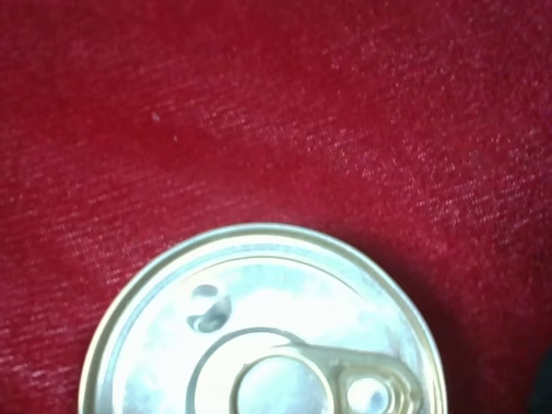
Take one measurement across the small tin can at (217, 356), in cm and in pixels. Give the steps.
True size ≈ 6.5 cm
Edge pixels: (86, 356), (438, 356)
Size in pixels = 438 - 86 = 352 px
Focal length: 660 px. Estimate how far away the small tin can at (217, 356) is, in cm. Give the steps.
Depth = focal length · true size / size in pixels = 660 · 6.5 / 352 = 12.2 cm
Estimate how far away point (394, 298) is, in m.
0.121
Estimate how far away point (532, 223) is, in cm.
15.6
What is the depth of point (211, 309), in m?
0.125
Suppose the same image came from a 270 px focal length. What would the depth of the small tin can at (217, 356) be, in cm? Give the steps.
Depth = focal length · true size / size in pixels = 270 · 6.5 / 352 = 5.0 cm
